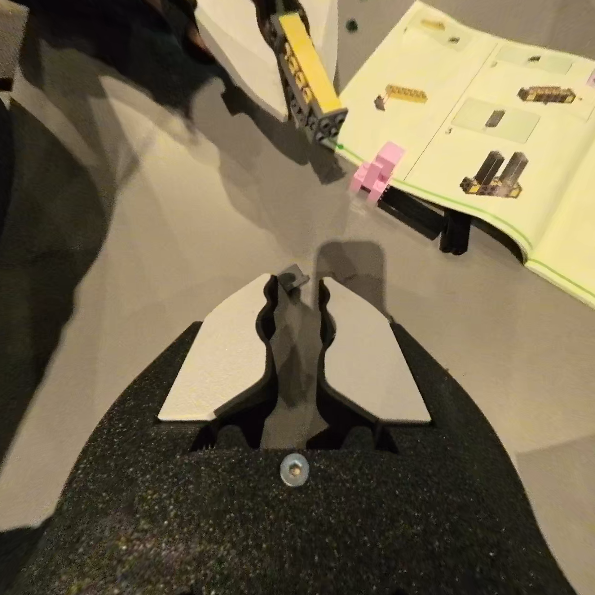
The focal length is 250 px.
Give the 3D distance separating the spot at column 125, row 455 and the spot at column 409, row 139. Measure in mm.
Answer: About 250 millimeters.
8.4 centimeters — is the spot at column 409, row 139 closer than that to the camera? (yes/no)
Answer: No.
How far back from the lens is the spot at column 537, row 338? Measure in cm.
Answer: About 17.1 centimeters.
